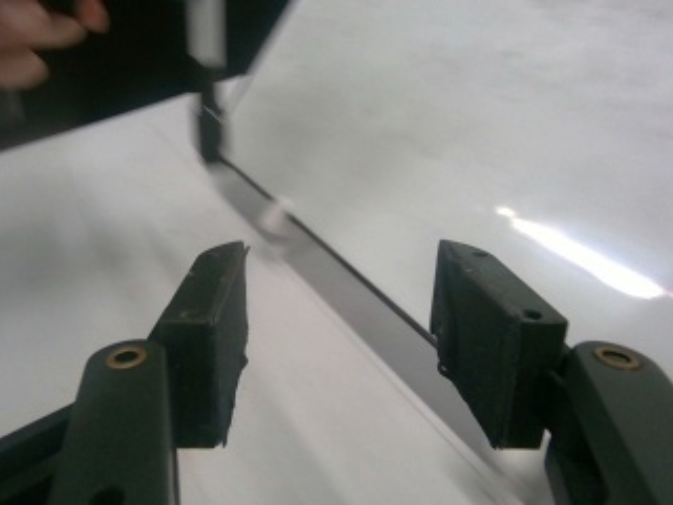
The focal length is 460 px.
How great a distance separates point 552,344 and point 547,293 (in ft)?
0.335

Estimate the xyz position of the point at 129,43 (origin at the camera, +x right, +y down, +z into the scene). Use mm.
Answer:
(-209, -212, 444)

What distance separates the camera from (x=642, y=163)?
163 millimetres

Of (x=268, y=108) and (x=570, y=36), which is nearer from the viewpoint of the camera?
(x=570, y=36)

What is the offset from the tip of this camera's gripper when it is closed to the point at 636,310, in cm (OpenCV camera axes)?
(9.4, 1.2, 3.8)

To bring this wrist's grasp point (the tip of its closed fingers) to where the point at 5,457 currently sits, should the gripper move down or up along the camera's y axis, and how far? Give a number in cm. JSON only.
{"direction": "down", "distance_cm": 2.0}

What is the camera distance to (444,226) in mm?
200

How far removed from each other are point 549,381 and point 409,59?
20.7 cm

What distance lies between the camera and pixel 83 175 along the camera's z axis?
38.3cm

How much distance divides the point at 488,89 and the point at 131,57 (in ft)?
1.292

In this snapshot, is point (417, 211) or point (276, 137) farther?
point (276, 137)

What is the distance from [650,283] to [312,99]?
0.202m

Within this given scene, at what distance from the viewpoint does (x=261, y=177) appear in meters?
0.288

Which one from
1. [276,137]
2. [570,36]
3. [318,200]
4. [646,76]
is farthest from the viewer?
[276,137]

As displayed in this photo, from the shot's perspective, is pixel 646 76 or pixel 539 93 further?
pixel 539 93

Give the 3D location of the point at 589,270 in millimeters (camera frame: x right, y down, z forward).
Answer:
(85, 6, 161)

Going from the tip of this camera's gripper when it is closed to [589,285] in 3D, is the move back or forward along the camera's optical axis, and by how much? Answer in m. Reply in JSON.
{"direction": "forward", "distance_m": 0.047}

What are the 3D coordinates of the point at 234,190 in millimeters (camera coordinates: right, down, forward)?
(-78, -48, 345)

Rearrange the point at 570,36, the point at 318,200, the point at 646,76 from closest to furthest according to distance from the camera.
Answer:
the point at 646,76 → the point at 570,36 → the point at 318,200

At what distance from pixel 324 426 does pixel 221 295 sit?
0.448 feet

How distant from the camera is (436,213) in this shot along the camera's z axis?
0.204m

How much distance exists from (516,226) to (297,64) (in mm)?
192

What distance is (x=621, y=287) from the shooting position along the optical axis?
6.08 inches

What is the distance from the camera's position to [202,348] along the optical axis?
70mm

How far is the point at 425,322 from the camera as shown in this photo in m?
0.191

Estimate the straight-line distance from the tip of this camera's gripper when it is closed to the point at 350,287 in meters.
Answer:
0.145

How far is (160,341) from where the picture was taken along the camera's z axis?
69 millimetres
